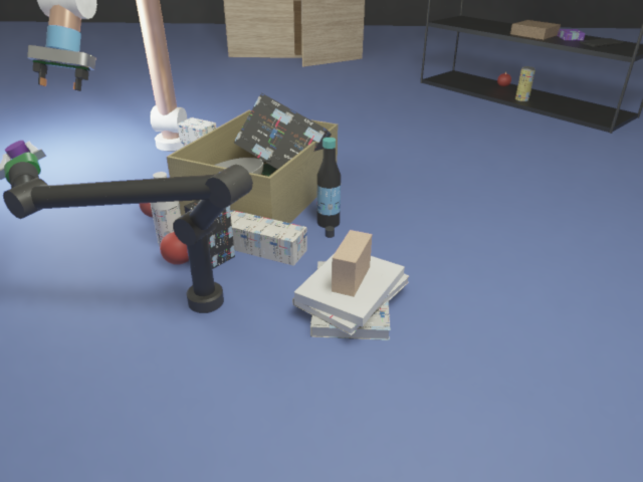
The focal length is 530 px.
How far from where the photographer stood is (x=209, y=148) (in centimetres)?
148.8

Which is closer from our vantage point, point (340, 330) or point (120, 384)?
point (120, 384)

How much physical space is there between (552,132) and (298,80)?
117.4 centimetres

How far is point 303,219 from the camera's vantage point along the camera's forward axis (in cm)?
141.1

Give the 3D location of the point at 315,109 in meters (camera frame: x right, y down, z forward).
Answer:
(-0.023, -0.536, 2.171)

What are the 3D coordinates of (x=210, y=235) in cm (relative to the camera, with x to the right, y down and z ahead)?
(-24.5, -1.2, 117.1)

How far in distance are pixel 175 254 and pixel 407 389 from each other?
0.593 meters

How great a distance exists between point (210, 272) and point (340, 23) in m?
2.074

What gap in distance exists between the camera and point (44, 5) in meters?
1.177

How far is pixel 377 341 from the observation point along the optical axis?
101.4 cm

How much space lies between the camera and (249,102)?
7.369 ft

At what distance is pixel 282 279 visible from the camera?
1.183m

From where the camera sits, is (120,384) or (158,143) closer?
(120,384)

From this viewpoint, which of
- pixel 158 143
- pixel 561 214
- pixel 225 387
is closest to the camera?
pixel 225 387

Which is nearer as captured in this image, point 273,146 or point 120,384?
point 120,384

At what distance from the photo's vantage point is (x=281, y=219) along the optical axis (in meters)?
1.339

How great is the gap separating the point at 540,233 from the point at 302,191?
0.621 metres

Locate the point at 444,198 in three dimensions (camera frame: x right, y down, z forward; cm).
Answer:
(35.1, -12.2, 151.5)

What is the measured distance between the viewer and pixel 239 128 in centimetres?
160.7

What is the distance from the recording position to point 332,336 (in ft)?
3.360

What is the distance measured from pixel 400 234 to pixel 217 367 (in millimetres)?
601

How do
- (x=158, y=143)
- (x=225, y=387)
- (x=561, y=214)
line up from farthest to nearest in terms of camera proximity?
(x=158, y=143) > (x=561, y=214) > (x=225, y=387)

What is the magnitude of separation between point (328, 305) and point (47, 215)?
2.881ft
